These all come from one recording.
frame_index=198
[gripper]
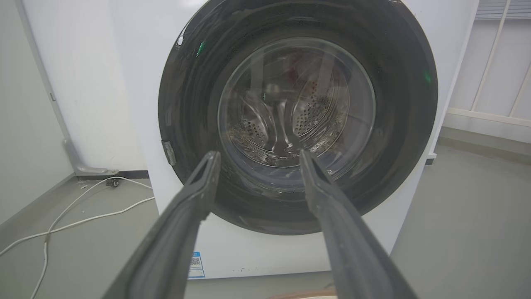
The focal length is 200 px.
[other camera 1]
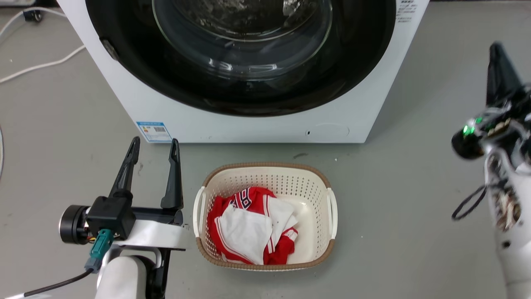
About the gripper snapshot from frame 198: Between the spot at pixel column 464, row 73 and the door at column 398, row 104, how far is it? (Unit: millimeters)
Estimated: 1684mm.
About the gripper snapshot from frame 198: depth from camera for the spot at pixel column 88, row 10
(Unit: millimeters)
Maybe 772mm.
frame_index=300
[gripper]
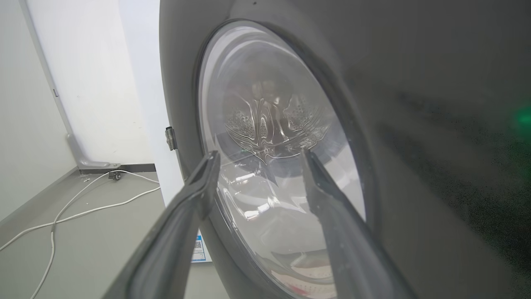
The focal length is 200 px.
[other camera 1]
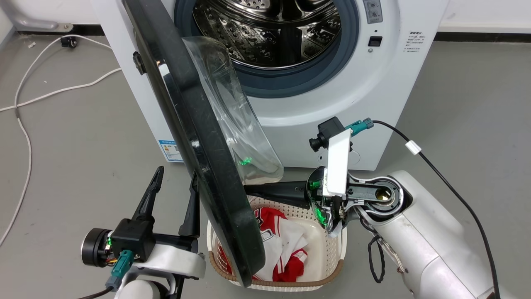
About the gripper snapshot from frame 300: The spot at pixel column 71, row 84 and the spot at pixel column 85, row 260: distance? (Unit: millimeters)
About 790mm apart.
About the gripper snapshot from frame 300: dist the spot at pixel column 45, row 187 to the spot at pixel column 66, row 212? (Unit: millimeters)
Roughly 169mm in a straight line.
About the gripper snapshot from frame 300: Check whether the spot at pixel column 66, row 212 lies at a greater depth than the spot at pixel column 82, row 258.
yes
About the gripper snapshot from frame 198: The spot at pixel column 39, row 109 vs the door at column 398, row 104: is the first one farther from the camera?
yes
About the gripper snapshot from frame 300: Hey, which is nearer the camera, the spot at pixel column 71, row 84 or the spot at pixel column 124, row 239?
The spot at pixel column 124, row 239 is closest.
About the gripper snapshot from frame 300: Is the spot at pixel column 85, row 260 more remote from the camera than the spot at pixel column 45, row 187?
no
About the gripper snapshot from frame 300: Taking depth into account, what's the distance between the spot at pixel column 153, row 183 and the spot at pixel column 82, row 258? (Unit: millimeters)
~432mm
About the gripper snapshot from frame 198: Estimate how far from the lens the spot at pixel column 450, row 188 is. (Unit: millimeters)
The depth is 987mm.
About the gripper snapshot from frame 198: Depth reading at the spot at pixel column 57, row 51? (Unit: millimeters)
Approximately 824mm.
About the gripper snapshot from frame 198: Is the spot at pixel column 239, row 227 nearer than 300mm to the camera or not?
no
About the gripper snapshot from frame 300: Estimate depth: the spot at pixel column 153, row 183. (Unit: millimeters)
About 1054mm.
